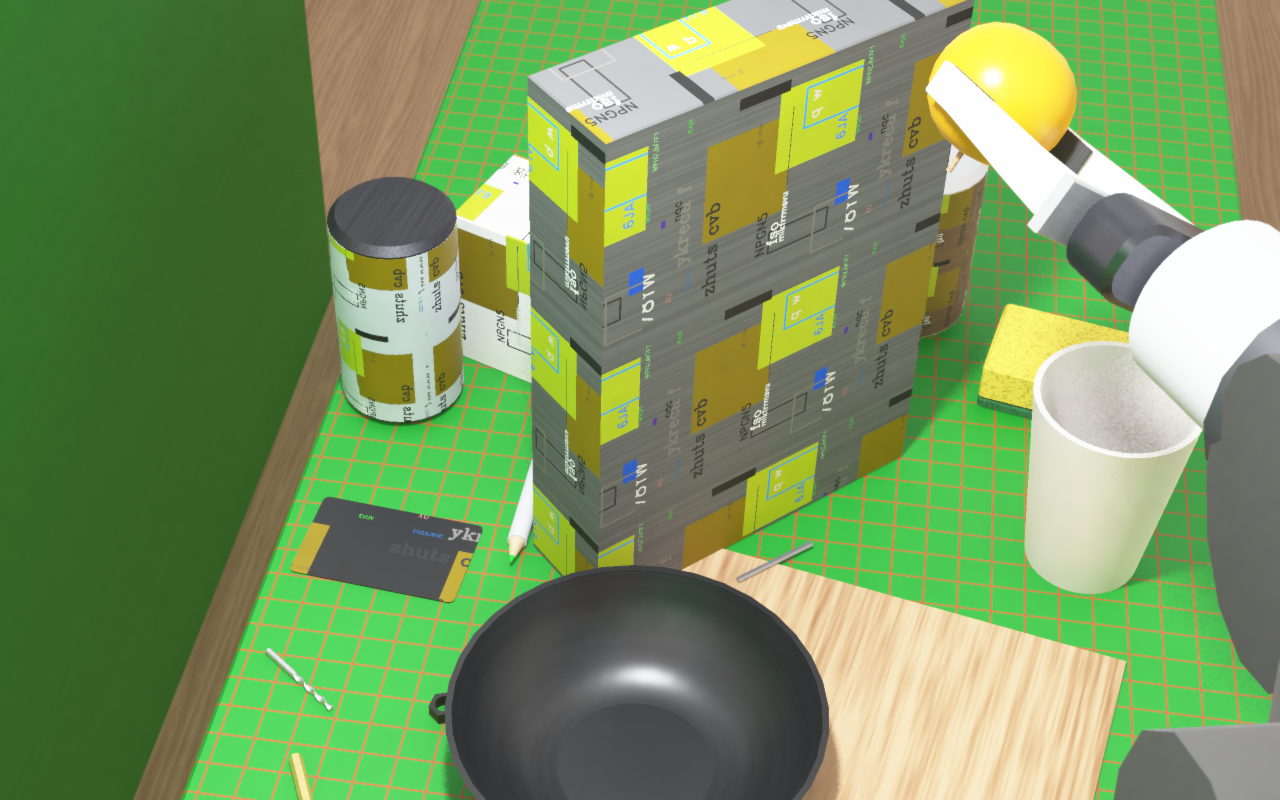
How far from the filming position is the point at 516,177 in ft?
3.618

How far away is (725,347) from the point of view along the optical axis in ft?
3.085

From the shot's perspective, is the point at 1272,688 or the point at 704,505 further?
the point at 704,505

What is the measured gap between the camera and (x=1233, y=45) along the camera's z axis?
2.510 m

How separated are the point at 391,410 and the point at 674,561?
0.182m

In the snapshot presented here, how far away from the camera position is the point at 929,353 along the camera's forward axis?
1156 millimetres

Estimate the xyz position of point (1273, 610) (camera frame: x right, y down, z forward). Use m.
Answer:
(0.196, 0.065, 0.632)

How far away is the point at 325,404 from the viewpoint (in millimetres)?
1998

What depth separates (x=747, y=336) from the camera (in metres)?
0.946

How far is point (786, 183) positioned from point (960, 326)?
1.007 feet

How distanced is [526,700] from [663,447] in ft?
0.439

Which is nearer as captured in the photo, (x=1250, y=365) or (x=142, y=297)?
(x=1250, y=365)

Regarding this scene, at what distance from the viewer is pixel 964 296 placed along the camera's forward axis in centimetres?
116.6

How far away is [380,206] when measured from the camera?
3.423 feet

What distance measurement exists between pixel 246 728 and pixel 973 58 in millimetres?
450

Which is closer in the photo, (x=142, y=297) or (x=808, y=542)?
(x=808, y=542)

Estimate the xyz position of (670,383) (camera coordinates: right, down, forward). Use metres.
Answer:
(0.014, -0.008, 0.931)
